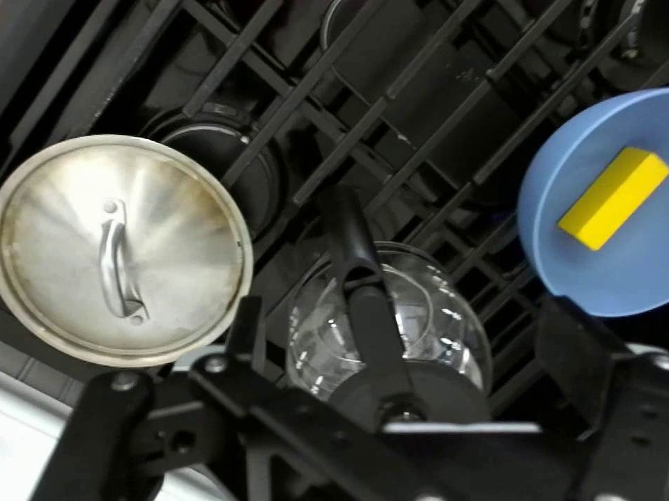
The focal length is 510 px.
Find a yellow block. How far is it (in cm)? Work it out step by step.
Position in the image: (614, 198)
Endpoints: (596, 180), (633, 214)
Size in the image = sqrt((633 - 596)^2 + (214 - 180)^2) = 50 px
Physical size: about 3.8 cm
Depth = focal length * physical size / size in the image = 510 * 3.8 / 50 = 38.8 cm
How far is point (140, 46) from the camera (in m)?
0.343
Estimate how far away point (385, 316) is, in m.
0.267
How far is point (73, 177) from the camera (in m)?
0.361
